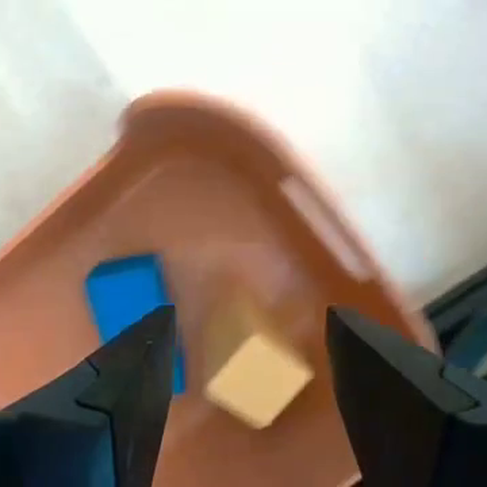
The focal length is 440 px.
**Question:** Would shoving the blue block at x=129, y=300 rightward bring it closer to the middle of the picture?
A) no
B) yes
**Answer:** B)

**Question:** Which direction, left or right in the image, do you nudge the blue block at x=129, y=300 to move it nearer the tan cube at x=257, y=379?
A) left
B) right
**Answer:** B)

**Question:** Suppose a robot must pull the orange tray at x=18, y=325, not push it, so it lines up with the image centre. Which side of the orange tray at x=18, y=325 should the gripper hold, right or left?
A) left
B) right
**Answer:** B)

